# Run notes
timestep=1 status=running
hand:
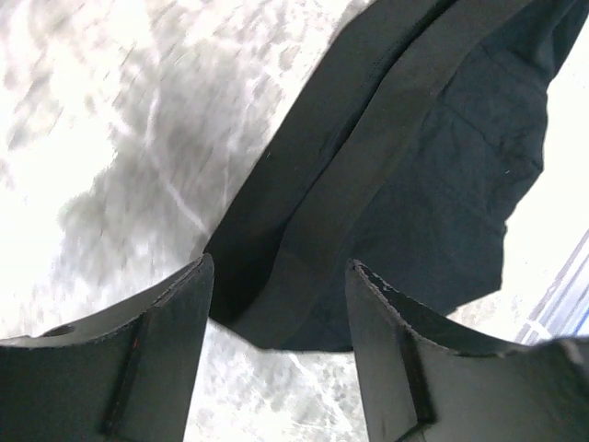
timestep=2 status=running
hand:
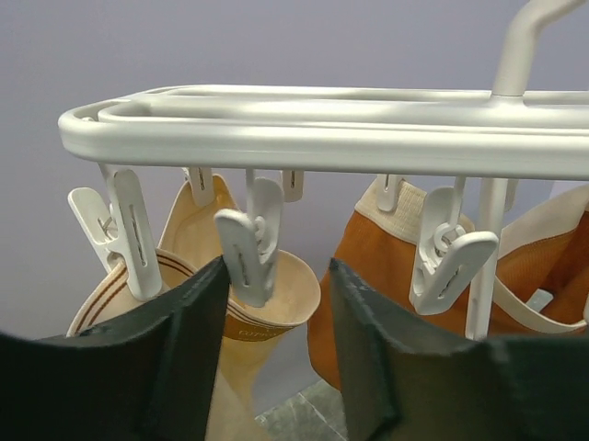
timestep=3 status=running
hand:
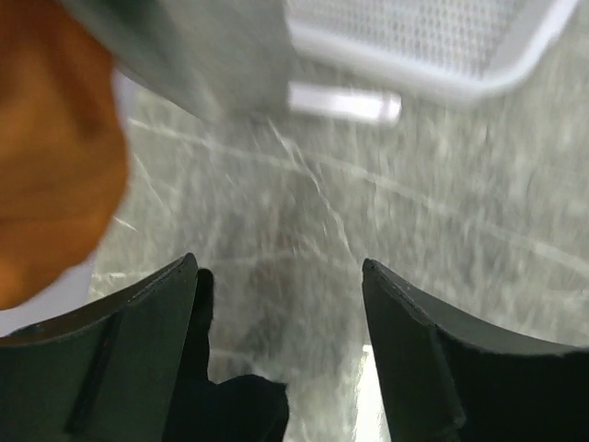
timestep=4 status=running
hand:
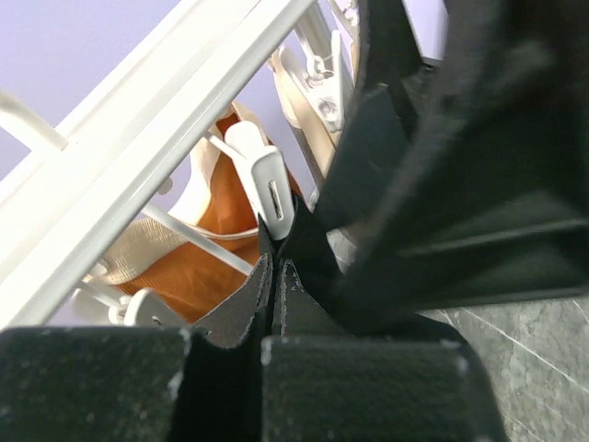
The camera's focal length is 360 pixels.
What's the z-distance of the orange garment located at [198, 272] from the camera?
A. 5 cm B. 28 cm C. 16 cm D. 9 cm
B

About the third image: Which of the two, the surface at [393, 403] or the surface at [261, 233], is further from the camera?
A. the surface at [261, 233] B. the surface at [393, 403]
A

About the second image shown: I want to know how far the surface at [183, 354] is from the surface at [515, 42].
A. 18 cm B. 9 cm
A

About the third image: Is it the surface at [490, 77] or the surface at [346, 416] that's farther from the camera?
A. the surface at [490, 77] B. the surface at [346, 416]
B

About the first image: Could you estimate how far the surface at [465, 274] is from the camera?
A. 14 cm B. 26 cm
B

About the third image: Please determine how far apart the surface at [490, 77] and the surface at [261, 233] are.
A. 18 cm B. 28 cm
B

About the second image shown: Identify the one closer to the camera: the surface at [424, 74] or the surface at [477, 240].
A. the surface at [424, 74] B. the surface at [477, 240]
B

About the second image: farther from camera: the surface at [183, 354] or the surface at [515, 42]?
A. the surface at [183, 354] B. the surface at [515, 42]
B

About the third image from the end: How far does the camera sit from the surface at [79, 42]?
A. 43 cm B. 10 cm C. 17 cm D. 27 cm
D

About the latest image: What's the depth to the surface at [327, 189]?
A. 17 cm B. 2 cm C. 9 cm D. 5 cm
A

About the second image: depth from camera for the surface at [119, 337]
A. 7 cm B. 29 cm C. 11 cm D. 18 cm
A

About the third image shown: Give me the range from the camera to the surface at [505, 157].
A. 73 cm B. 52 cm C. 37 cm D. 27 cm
C

